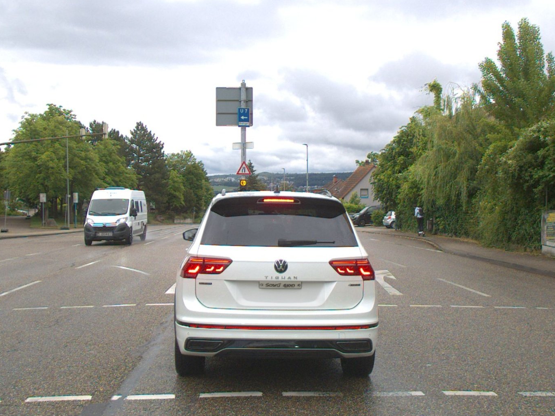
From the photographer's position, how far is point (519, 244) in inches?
963

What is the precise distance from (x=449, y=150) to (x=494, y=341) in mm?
27080

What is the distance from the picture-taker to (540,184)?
20215mm

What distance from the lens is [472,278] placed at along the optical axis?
49.2ft

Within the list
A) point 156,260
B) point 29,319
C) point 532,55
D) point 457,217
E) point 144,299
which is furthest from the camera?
point 457,217

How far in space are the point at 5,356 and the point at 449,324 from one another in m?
5.59

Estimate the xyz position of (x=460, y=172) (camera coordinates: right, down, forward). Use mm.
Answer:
(9002, -1680, 32425)

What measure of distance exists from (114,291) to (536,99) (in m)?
17.3

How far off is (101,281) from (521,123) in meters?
16.7

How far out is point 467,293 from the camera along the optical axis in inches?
484

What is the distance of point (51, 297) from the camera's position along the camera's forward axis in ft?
38.5

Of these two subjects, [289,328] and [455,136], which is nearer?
[289,328]

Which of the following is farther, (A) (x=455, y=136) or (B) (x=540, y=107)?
(A) (x=455, y=136)

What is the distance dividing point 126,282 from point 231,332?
9050 mm

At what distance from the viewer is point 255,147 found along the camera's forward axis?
35730mm

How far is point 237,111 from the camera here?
34814 mm

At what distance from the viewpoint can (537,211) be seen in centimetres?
2229

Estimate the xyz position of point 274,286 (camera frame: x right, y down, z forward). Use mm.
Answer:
(-27, 605, 5307)

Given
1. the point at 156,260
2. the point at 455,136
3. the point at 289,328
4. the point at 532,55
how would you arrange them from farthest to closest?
the point at 455,136, the point at 532,55, the point at 156,260, the point at 289,328

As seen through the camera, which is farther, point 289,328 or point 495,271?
point 495,271

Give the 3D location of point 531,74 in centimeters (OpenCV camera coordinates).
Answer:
(911, -458, 2361)

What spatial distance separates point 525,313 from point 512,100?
15.6 m

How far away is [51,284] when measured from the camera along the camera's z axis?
13.5m
